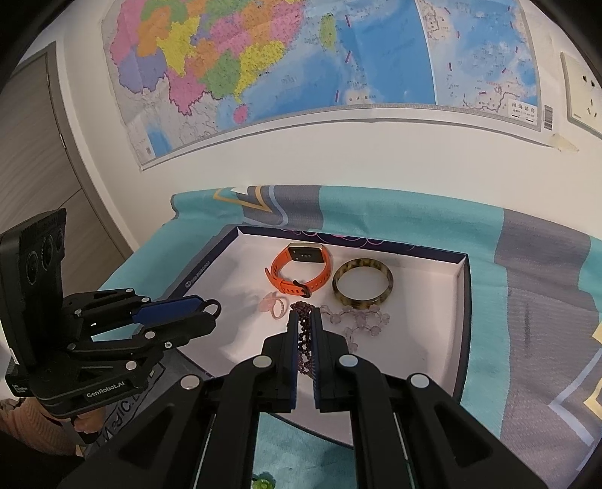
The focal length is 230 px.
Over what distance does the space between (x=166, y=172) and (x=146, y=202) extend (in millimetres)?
304

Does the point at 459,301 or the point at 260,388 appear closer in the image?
the point at 260,388

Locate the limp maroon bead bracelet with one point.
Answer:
[304, 339]

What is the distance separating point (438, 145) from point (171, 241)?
48.7 centimetres

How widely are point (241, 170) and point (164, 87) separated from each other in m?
0.270

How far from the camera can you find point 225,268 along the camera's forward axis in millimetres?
298

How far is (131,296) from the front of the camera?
15.7 centimetres

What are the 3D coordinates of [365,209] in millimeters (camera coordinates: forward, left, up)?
(293, -84, 67)

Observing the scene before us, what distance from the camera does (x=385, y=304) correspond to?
0.204 meters

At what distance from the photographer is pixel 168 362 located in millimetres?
209

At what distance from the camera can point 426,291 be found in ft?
0.660

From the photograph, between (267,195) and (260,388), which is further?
(267,195)

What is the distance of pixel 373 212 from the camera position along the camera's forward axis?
28.9 cm

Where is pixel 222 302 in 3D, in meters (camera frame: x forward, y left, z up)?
(0.257, 0.094, -0.050)

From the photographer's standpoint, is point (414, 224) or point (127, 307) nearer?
point (127, 307)

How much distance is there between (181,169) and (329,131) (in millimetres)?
386

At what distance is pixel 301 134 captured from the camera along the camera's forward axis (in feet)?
0.938

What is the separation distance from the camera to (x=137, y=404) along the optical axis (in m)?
0.168
